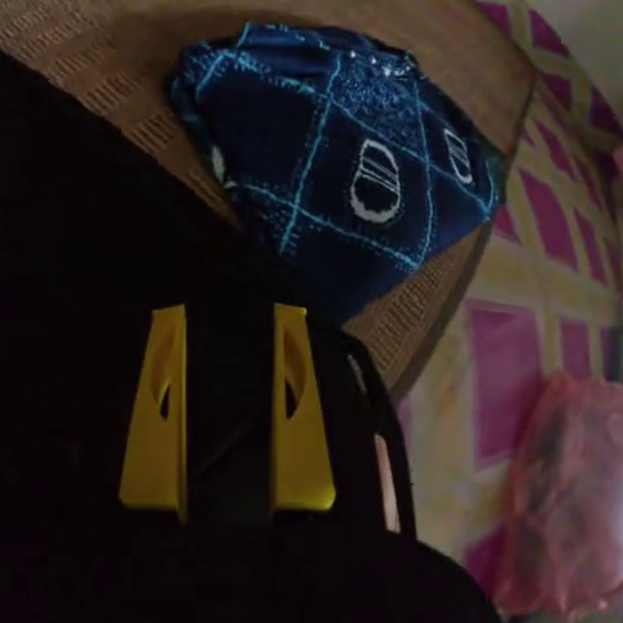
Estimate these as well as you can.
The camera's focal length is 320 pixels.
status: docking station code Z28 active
Prompt: What is the distance between the camera and point (x=93, y=139)? No need to be exact. Reply in plain English.
Response: The z-distance from the camera to point (x=93, y=139) is 21 centimetres.

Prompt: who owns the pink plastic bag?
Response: can't tell from the photo

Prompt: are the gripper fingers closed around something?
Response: no, they're apart with nothing held between them.

Prompt: Tell me: the point seen at (x=340, y=163) or point (x=497, y=146), which is nearer the camera? Reply in plain English.
Response: Depth-wise, of the point seen at (x=340, y=163) and point (x=497, y=146), the nearer is the point seen at (x=340, y=163).

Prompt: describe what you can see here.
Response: a folded dark blue cloth with light blue lines and white shapes sits on a brown woven-look surface. two yellow gripper fingers stick out in front of a big black area, and a pinkish plastic bag lies on a pink and cream patterned surface to the right. the whole scene is pretty dim.

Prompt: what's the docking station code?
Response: it's Z28

Prompt: The point seen at (x=340, y=163) is how far from point (x=496, y=425)? No need to be exact. Reply in plain English.
Response: The Euclidean distance from point (x=496, y=425) to the point seen at (x=340, y=163) measures 37 centimetres.

